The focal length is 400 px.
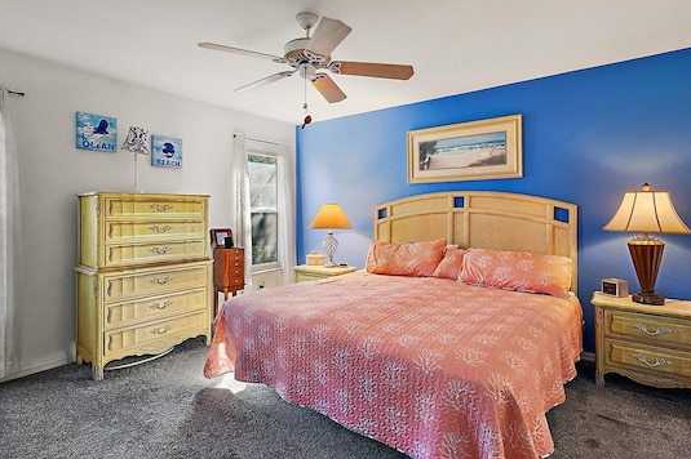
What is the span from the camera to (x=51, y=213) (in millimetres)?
3132

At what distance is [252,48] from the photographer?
9.30 feet

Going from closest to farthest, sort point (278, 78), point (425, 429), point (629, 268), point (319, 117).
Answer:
point (425, 429)
point (278, 78)
point (629, 268)
point (319, 117)

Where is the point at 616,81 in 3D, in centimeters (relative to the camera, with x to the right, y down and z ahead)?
(218, -120, 328)

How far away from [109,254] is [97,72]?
5.32ft

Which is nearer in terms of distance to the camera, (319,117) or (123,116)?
(123,116)

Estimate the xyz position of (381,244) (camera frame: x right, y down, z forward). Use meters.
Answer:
(0.37, 0.15, 4.14)

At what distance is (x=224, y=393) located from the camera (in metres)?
2.74

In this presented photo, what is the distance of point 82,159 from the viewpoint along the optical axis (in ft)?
10.9

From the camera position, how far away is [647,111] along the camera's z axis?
10.4 ft

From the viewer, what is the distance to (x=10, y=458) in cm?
199

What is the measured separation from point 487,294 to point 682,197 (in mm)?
1632

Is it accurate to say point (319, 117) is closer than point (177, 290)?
No

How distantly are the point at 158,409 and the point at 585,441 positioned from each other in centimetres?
253

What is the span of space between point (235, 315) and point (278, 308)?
0.36 meters

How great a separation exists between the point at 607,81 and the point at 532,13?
1.34m

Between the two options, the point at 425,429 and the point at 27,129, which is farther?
the point at 27,129

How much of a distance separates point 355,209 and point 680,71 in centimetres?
313

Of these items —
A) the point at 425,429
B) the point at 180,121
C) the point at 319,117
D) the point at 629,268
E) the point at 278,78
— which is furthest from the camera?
the point at 319,117

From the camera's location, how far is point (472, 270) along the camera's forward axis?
11.2ft

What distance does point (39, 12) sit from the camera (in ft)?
7.47

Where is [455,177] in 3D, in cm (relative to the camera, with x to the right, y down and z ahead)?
(111, -54, 410)

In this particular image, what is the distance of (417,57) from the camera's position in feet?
10.2
